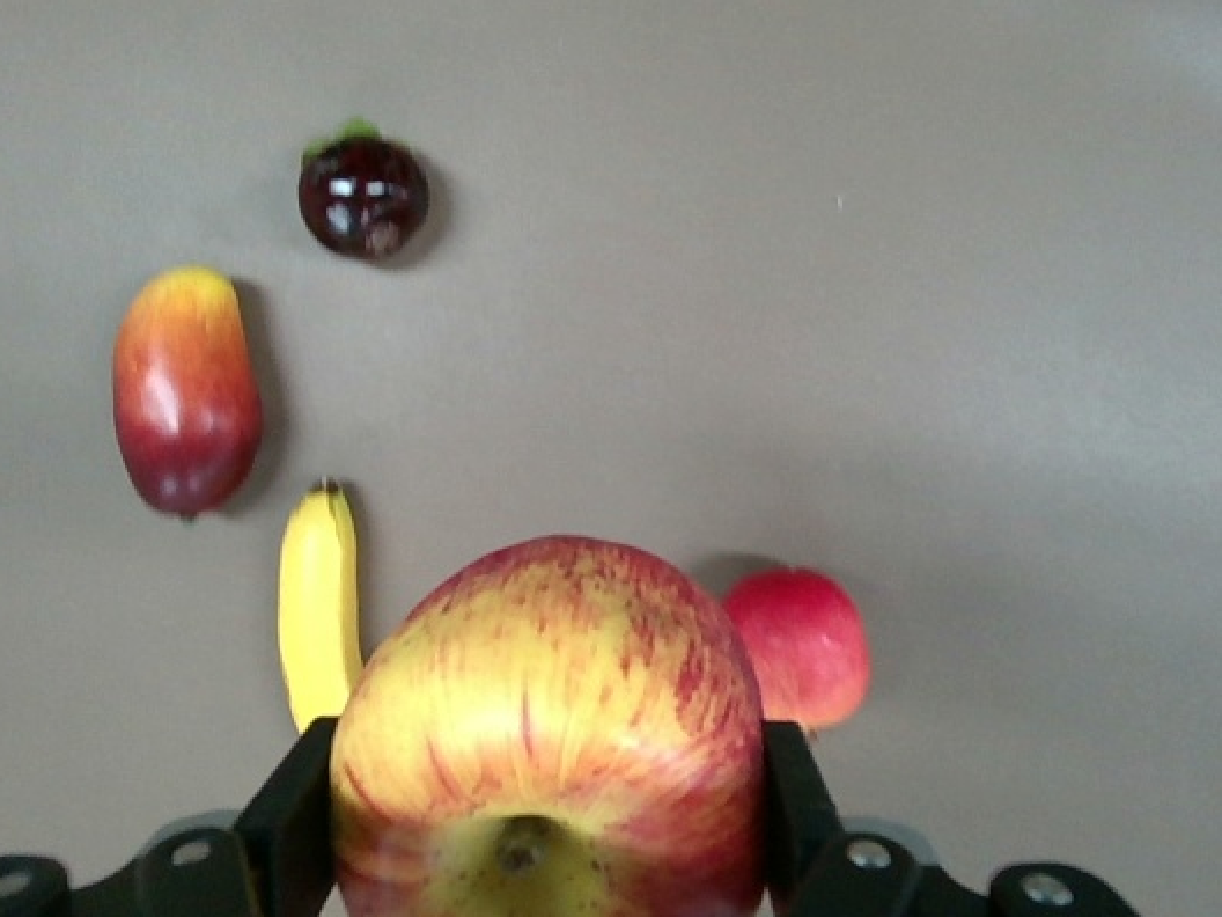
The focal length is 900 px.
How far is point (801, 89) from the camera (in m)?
0.449
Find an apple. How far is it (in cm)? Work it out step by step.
Location: (801, 631)
Edges: (777, 569), (833, 723)
Span in pixels = sqrt((833 - 777)^2 + (723 - 569)^2) = 164 px
True span ≈ 7.5 cm
Depth = focal length * true span / span in pixels = 900 * 7.5 / 164 = 41.2 cm
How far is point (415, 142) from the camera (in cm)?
45.3
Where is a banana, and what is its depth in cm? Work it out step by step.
Location: (318, 549)
Edges: (277, 606), (356, 604)
Span in pixels = sqrt((356 - 277)^2 + (606 - 604)^2) = 79 px
True span ≈ 3.8 cm
Depth = focal length * true span / span in pixels = 900 * 3.8 / 79 = 43.3 cm
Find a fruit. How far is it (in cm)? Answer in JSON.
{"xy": [549, 742], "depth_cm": 11.9}
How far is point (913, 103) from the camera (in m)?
0.449
